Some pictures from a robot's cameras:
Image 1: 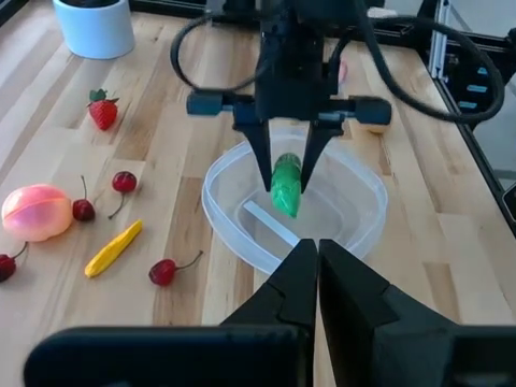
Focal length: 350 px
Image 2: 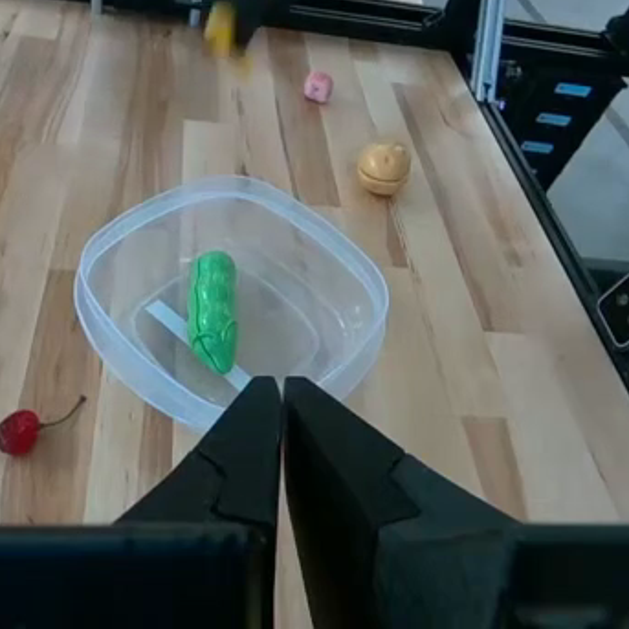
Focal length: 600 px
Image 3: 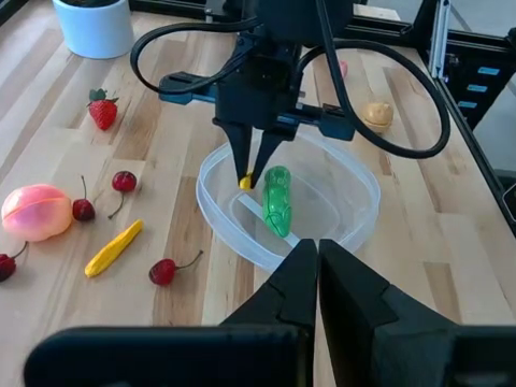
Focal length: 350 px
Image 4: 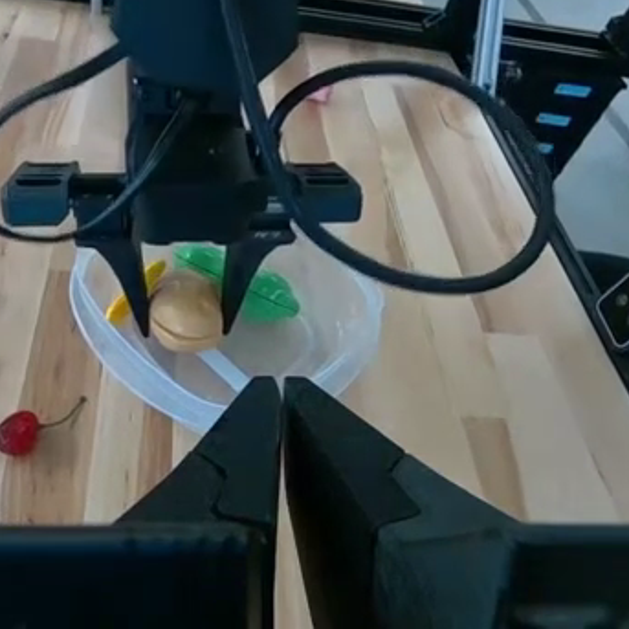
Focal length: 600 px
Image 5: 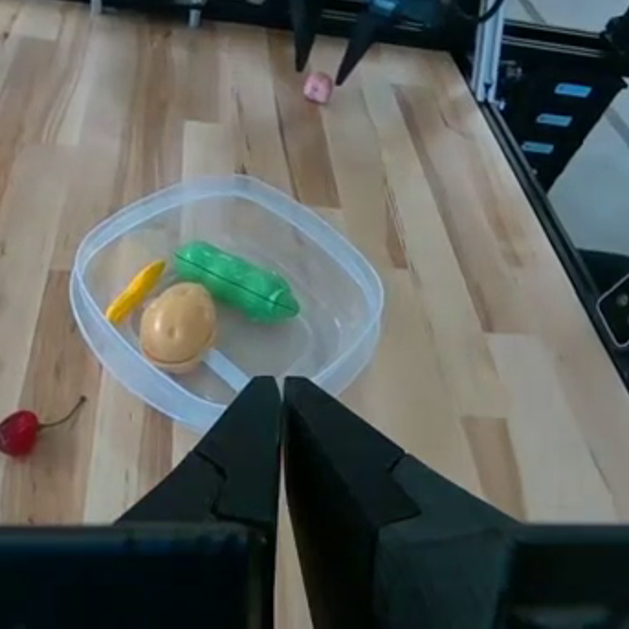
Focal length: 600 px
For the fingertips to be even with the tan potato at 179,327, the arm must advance 0.227 metres.
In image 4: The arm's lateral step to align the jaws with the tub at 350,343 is 0.067 metres to the right.
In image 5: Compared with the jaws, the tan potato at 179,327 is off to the left.
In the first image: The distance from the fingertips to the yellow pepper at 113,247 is 0.282 metres.
